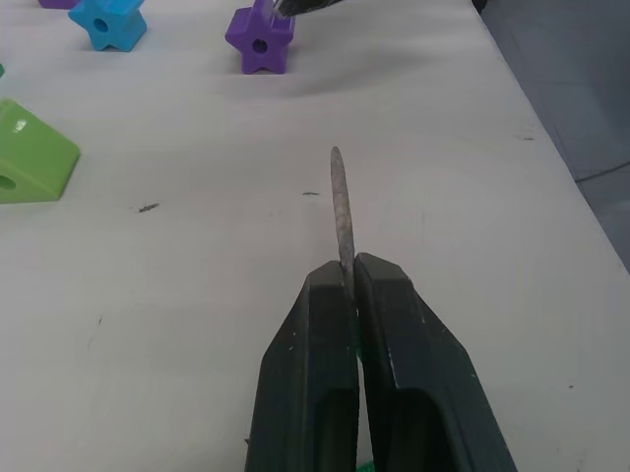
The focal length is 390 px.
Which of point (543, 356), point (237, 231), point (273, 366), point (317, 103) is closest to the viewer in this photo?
point (273, 366)

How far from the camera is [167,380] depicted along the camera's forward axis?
10.8 cm

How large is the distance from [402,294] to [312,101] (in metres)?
0.134

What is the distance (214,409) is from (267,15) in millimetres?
173

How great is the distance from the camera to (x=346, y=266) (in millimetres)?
99

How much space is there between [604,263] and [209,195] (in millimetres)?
142

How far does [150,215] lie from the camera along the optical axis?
0.479 ft

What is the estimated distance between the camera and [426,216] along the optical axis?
0.141 m

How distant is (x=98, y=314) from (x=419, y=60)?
0.625 ft

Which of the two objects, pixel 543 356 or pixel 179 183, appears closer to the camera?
pixel 543 356

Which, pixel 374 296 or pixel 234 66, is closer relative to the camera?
pixel 374 296

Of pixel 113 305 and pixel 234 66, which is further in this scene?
pixel 234 66

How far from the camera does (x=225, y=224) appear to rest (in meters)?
0.142

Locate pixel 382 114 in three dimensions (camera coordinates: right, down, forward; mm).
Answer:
(31, -56, 178)

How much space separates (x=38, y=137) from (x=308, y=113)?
0.366 feet

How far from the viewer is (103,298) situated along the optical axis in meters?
0.125

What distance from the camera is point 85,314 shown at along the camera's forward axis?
4.78 inches

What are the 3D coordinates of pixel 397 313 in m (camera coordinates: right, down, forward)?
(0.015, 0.014, 0.071)

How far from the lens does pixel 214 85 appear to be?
0.197 m

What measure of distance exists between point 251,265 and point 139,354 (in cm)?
4.3

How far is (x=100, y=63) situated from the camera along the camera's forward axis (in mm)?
215

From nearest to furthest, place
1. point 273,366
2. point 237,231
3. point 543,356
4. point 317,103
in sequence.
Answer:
point 273,366 < point 543,356 < point 237,231 < point 317,103

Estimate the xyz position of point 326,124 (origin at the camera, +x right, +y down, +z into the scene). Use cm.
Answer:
(0.5, -5.0, 17.5)
